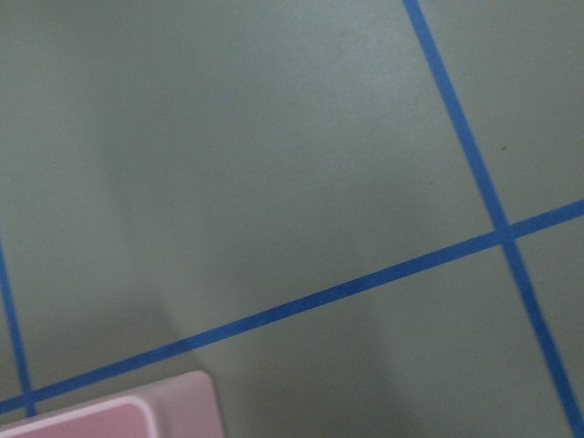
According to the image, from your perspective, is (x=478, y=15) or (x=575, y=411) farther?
(x=478, y=15)

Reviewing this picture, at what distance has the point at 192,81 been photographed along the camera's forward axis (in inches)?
13.69

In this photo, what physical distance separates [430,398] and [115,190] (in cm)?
28.9

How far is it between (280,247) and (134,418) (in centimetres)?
17.1

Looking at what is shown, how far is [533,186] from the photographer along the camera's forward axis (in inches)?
11.59

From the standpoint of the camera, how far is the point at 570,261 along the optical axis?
285 mm

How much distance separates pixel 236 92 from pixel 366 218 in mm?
145

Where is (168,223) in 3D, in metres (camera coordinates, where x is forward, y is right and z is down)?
(0.337, -0.099, 0.005)

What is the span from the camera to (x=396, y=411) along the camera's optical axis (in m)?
0.292

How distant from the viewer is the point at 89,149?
357mm

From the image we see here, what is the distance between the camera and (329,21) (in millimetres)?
333

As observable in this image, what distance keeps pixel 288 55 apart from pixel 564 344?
28.8cm

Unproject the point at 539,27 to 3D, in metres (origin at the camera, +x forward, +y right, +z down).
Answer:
(0.306, 0.181, -0.138)

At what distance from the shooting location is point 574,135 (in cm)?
29.4

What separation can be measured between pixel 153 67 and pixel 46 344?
0.245 metres

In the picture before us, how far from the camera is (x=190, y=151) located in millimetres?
341

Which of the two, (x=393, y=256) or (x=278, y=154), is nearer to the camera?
(x=393, y=256)

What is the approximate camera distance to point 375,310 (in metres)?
0.303

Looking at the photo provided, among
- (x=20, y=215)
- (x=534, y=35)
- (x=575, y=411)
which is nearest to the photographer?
(x=575, y=411)

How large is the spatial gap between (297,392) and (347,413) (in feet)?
0.123

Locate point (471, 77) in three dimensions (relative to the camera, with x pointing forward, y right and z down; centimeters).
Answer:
(31.0, 13.2, -10.4)

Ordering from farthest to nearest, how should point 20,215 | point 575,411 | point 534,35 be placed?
point 20,215, point 534,35, point 575,411

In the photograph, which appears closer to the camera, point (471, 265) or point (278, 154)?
point (471, 265)
